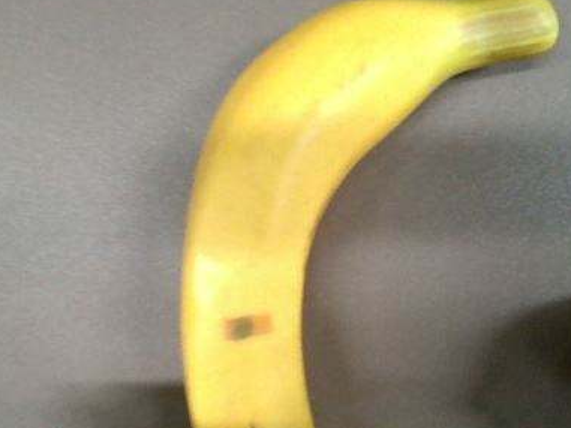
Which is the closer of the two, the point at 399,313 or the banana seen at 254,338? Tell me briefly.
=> Should be the banana seen at 254,338.
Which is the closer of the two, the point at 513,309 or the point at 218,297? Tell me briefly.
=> Should be the point at 218,297.
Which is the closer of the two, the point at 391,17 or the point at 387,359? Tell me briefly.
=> Should be the point at 391,17.
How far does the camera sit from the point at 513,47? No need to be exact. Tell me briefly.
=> Maybe 16 cm.
